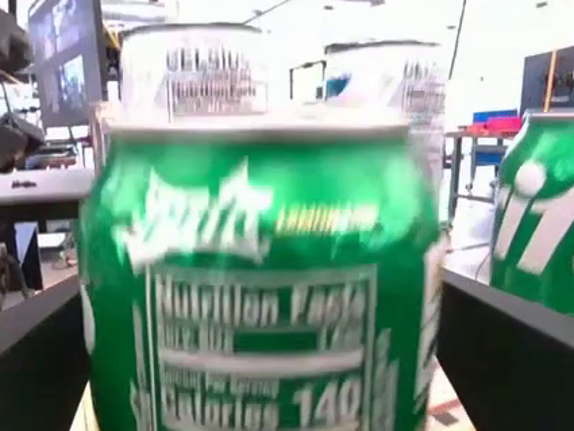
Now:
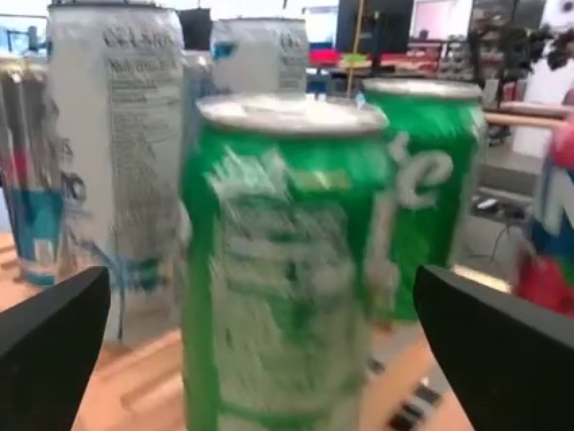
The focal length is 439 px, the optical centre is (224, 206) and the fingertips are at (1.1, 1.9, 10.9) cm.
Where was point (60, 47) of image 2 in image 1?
[128, 77]
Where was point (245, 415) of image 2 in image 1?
out of view
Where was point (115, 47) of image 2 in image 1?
[177, 70]
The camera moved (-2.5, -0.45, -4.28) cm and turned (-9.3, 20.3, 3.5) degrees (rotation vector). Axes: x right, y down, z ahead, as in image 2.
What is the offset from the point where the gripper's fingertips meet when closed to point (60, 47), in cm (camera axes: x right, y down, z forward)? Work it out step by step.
Match in image 1: (128, 77)
Lens distortion: small
With the camera's turn undone = (128, 77) rotated by (9.3, -20.3, -3.5) degrees = (-85, -23)
Parallax in x = -85 - 60 = -145 px
Pixels from centre = -85 - 224 = -309 px
Depth = (focal length * move right - pixels from centre * move ahead) / parallax = (439 * (-2.5) - (-309) * (-4.28)) / (-145) = (-1097.5 - 1322.52) / (-145) = -2420.02 / (-145) = 16.7 cm
Right of the camera = (x - centre x) * depth / focal length = (60 - 224) * 16.7 / 439 = -6.2 cm
Down from the camera = (y - centre y) * depth / focal length = (47 - 206) * 16.7 / 439 = -6.0 cm
From the fingertips = (right, down, depth) - fingertips = (-6.2, -6.0, 16.7) - (1.1, 1.9, 10.9) = (-7.3, -7.9, 5.8) cm
If I closed now, would that point be between the fingertips? no
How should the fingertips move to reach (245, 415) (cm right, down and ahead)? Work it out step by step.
Match in image 1: out of view, so can't triangulate
Depth: about 13.5 cm
Right of the camera = (x - centre x) * depth / focal length = (245 - 224) * 13.5 / 439 = 0.6 cm
Down from the camera = (y - centre y) * depth / focal length = (415 - 206) * 13.5 / 439 = 6.4 cm
From the fingertips = (right, down, depth) - fingertips = (0.6, 6.4, 13.5) - (1.1, 1.9, 10.9) = (-0.5, 4.5, 2.6) cm
If I closed now, would that point be between the fingertips? no
